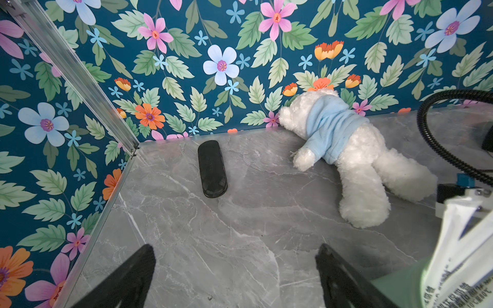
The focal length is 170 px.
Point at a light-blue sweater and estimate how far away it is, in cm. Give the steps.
Location: (332, 122)
Edge pixels: (310, 149), (347, 105)
Apparent size = √((347 − 310)² + (149 − 105)²) = 57 px
Actual size ≈ 11.7 cm
Depth = focal length × actual size / apparent size = 170 × 11.7 / 57 = 34.9 cm
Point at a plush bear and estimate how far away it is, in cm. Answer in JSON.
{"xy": [341, 137], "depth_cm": 33.3}
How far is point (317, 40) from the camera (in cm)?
37.7
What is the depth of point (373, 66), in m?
0.409
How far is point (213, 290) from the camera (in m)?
0.289
